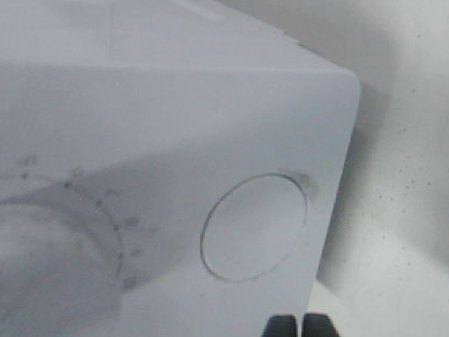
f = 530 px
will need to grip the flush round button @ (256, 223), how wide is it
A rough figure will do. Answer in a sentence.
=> My estimate is 3 centimeters.
